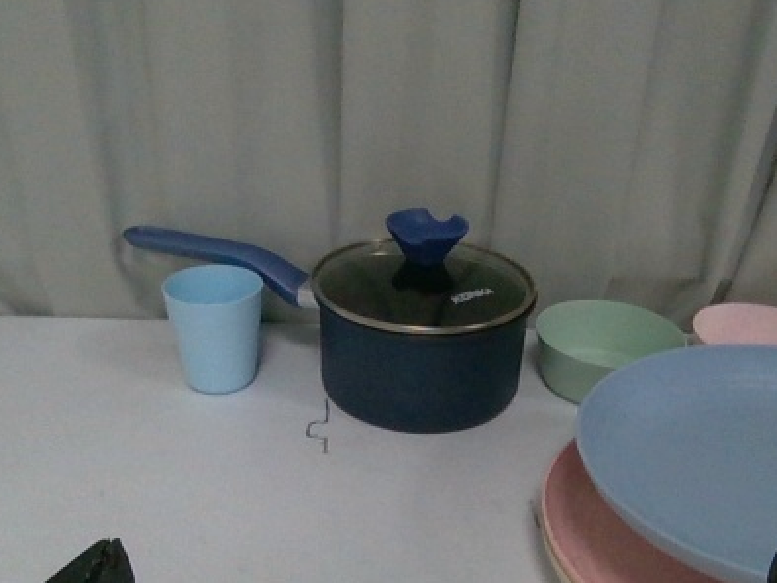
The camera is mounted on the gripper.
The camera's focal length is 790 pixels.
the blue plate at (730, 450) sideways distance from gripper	20.7 cm right
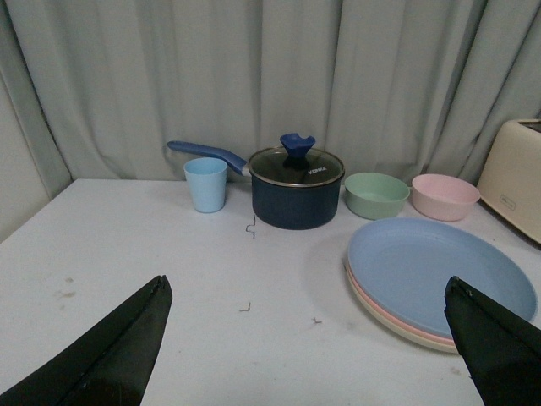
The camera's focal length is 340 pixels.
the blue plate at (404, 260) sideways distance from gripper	18.8 cm right
